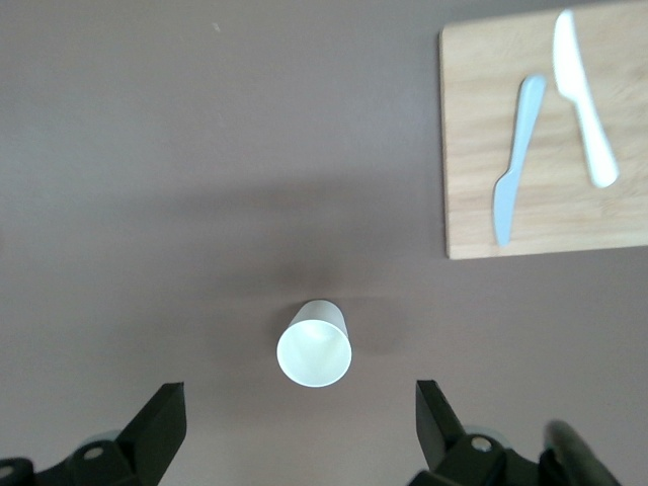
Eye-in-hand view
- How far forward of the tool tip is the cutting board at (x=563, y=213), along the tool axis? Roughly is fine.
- roughly 0.26m
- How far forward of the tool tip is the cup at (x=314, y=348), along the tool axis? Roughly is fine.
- roughly 0.27m
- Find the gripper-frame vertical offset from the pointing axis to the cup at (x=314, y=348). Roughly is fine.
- down 0.09m
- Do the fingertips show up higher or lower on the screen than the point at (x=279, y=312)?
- lower
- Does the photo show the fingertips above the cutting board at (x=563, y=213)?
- no
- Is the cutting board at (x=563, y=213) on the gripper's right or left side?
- right
